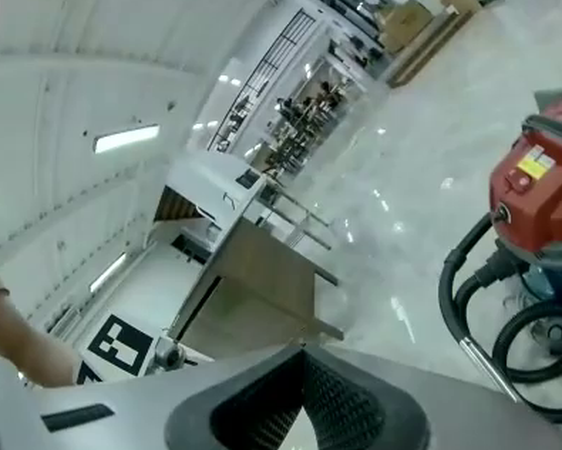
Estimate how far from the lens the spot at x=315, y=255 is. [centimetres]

189.9

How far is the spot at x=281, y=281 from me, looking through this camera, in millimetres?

1024

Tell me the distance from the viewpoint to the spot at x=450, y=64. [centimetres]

164.1

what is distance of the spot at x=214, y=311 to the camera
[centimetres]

103.4

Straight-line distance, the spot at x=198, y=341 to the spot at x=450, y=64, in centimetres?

341.4

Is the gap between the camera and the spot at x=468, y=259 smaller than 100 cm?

yes

